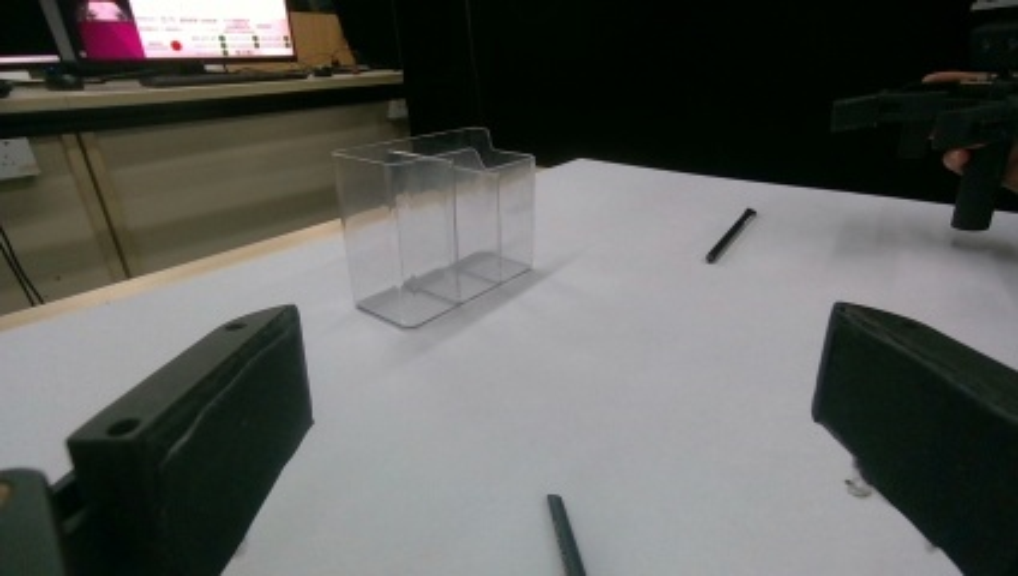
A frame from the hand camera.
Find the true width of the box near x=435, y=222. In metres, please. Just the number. 0.133
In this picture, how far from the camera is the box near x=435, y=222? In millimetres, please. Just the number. 305
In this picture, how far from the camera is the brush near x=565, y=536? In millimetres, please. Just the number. 177
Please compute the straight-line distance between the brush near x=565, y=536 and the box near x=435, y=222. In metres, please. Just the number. 0.189
